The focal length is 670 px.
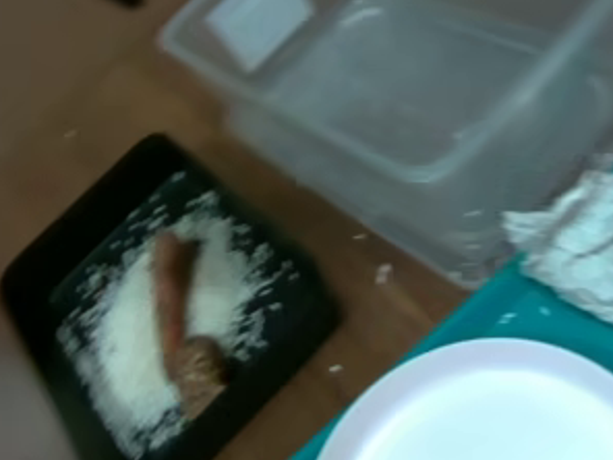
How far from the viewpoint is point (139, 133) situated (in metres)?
0.68

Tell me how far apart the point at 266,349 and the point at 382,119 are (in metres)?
0.20

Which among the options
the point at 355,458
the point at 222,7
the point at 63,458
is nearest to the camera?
the point at 355,458

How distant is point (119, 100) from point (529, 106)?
52.4cm

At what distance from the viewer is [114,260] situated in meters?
0.57

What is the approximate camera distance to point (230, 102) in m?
0.61

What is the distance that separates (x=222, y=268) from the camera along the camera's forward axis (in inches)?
19.77

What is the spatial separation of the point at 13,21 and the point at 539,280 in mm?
592

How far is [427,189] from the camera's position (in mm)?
328

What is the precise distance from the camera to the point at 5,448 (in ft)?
1.66

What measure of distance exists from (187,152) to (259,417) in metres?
0.25

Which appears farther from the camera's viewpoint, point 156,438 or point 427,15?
point 427,15

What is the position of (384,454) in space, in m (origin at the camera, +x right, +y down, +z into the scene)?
(0.041, 0.119, 0.348)

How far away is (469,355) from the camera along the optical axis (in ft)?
1.14

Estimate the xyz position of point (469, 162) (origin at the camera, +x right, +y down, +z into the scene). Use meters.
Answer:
(0.079, -0.032, 0.322)

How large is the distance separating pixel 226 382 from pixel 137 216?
221mm

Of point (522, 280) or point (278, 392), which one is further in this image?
point (278, 392)

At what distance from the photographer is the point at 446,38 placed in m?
0.53

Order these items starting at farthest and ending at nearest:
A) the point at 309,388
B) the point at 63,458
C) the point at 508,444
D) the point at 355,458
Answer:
1. the point at 63,458
2. the point at 309,388
3. the point at 355,458
4. the point at 508,444

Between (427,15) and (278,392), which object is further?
(427,15)

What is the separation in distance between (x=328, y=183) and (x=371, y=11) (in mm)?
197

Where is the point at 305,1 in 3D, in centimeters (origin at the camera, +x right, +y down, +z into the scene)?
(0.1, -19.6, 58.7)

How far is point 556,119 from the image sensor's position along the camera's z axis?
1.156ft
